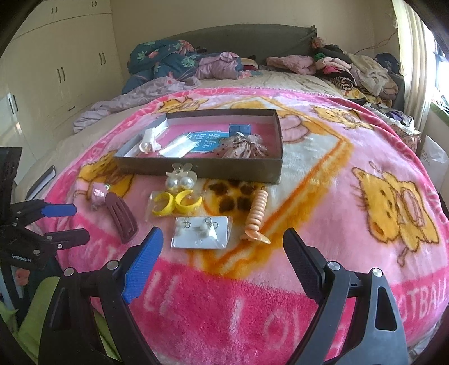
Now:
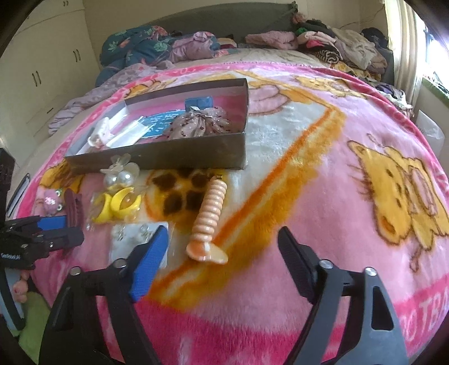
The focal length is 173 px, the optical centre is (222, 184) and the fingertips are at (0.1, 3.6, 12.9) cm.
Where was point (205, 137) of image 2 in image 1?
[253, 159]
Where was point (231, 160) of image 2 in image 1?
[269, 177]
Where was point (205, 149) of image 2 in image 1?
[254, 168]
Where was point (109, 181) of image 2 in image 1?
[171, 183]
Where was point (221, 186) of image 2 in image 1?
[265, 194]
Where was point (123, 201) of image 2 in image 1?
[187, 200]
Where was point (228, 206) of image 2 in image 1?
[268, 209]
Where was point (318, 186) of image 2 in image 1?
[328, 199]
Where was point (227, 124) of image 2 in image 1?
[266, 150]
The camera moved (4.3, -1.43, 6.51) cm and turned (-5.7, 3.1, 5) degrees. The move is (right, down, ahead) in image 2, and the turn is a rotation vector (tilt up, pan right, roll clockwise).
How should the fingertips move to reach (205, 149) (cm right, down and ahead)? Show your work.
Match in image 1: (254, 168)
Lens distortion: small
Corrected for the turn = (254, 168) rotated by (5.7, -3.1, -5) degrees = (243, 148)
Shift in x = 243 - 205 = 38 px
Pixels from centre = 243 - 222 = 21 px
Depth = (focal length * move right - pixels from centre * move ahead) / shift = (173 * 4.3 - 21 * 6.51) / 38 = (743.9 - 136.71) / 38 = 607.19 / 38 = 16.0 cm
Right of the camera = (x - centre x) * depth / focal length = (205 - 222) * 16.0 / 173 = -1.6 cm
Down from the camera = (y - centre y) * depth / focal length = (149 - 184) * 16.0 / 173 = -3.2 cm
Offset = (right, down, depth) - fingertips = (-1.6, -3.2, 16.0) - (0.1, 3.6, 12.9) = (-1.7, -6.8, 3.1) cm
Would closing now pinch that exact spot? no
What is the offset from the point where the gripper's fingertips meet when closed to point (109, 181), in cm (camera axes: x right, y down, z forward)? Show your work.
Match in image 1: (171, 183)
Lens distortion: too large to triangulate
Estimated depth ~ 16.4 cm
Right of the camera ~ -12.8 cm
Down from the camera ~ -0.3 cm
Offset = (right, down, depth) - fingertips = (-12.8, -0.3, 16.4) - (0.1, 3.6, 12.9) = (-12.9, -3.9, 3.5) cm
Would closing now pinch that exact spot? no
